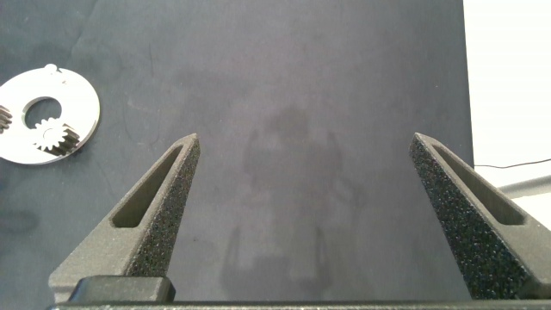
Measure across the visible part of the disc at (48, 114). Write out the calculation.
Real span ≈ 11.2 cm
Endpoints: (8, 114), (99, 114)
Span in the image = 99 − 8 = 91 px
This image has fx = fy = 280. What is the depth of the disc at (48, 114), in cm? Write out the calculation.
Distance from the camera = focal length × real span / span in the image = 280 × 11.2 / 91 = 34.5 cm
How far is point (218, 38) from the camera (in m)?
0.425
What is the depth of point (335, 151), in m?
0.384
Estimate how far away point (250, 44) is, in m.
0.425
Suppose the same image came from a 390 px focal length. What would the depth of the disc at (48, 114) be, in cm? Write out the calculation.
Distance from the camera = focal length × real span / span in the image = 390 × 11.2 / 91 = 48.0 cm
